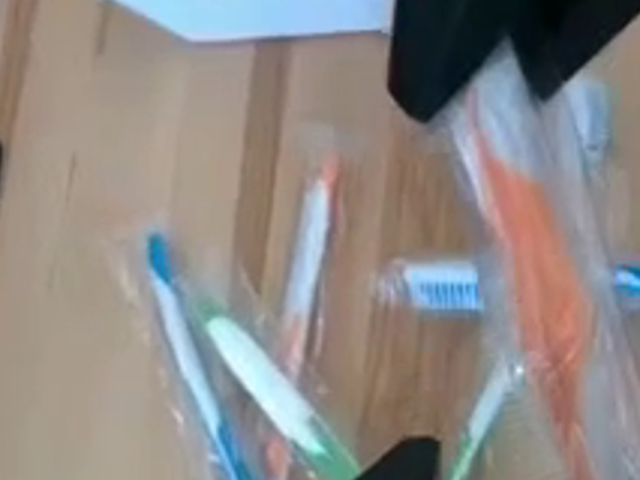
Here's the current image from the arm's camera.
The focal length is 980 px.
less depth (pixel (485, 154) vs pixel (608, 184)): pixel (485, 154)
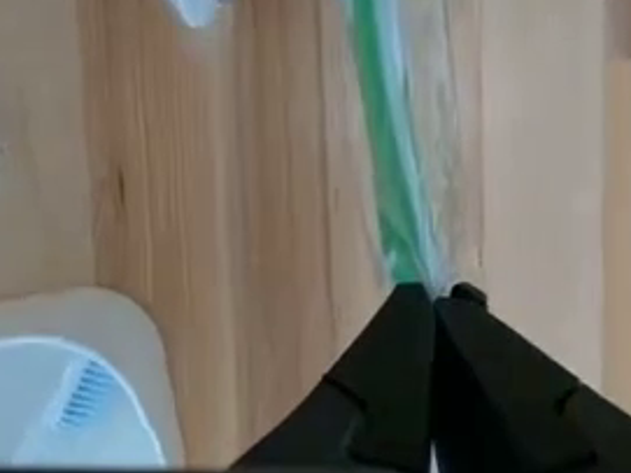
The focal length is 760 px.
less depth (pixel (268, 332) vs pixel (380, 425)): pixel (380, 425)
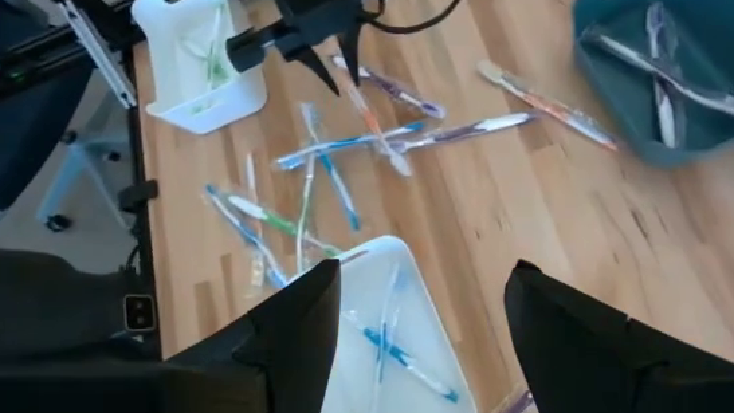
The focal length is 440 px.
less depth (pixel (55, 200) vs pixel (494, 61)): pixel (494, 61)
